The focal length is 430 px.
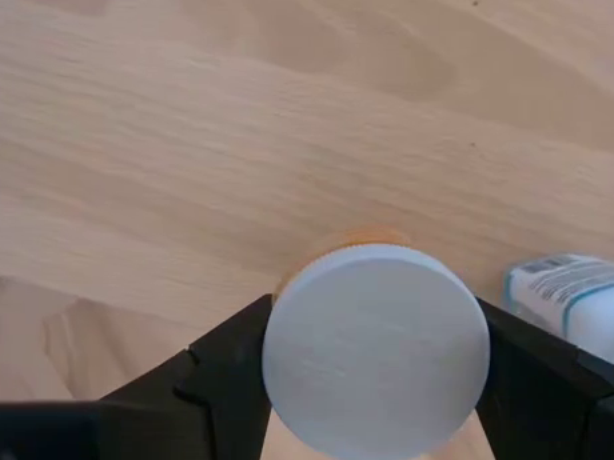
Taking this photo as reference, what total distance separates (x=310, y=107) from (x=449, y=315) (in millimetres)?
120

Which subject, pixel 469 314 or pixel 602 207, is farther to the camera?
pixel 602 207

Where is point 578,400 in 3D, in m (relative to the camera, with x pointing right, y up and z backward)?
(0.038, -0.024, -0.058)

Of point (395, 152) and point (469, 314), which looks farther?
point (395, 152)

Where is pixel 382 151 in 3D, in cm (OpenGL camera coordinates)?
(3.1, 3.2, -17.6)

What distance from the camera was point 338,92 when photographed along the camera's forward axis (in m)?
0.175

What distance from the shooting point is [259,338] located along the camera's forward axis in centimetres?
8.2

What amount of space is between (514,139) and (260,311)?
13.4cm

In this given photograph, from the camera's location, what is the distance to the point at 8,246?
0.630 feet

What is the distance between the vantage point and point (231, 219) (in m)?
0.184

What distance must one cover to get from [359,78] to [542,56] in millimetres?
74

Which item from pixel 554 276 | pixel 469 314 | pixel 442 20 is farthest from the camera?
pixel 442 20

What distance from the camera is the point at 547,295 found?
13.8 cm

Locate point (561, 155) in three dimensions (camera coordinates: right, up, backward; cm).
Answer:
(10.4, 3.1, -17.1)

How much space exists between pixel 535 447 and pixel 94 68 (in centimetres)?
19.7

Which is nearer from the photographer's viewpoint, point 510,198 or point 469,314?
point 469,314

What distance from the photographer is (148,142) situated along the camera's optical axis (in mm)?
183

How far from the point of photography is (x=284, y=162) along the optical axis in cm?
18.0

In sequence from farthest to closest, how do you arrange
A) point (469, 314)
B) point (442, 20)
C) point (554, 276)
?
point (442, 20)
point (554, 276)
point (469, 314)

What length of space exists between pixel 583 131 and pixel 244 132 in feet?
0.454

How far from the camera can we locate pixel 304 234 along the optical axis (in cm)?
18.2

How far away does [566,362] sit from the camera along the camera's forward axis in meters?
0.066

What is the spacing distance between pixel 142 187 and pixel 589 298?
168mm
